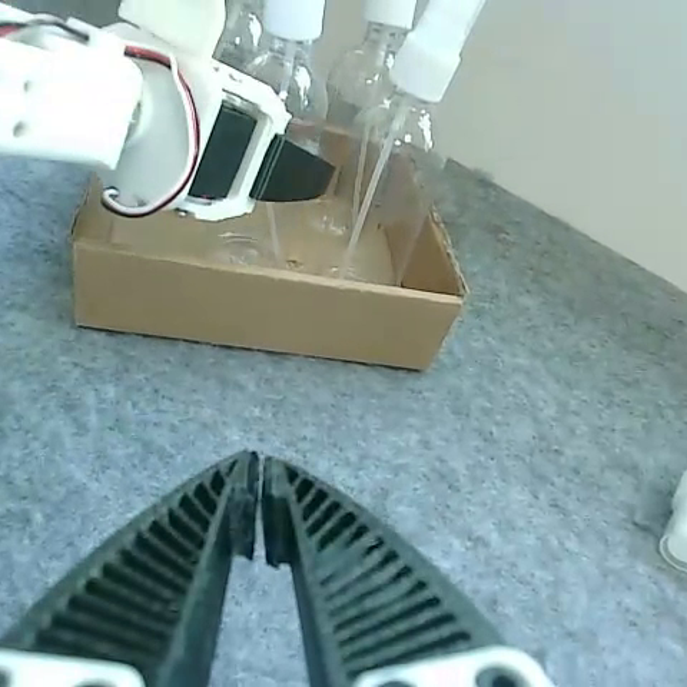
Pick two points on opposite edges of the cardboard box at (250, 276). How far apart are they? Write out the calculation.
Real size ≈ 15.0 cm
Opposite edges: (73, 260), (462, 296)
Size in pixels = √((462 - 73)² + (296 - 260)²) = 391 px
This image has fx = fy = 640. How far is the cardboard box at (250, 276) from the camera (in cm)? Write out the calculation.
Depth = focal length × real size / size in pixels = 640 × 15.0 / 391 = 24.6 cm
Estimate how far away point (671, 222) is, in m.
0.396
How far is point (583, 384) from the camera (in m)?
0.307
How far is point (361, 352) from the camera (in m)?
0.274
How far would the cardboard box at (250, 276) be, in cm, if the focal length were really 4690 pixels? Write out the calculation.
Depth = focal length × real size / size in pixels = 4690 × 15.0 / 391 = 179.9 cm
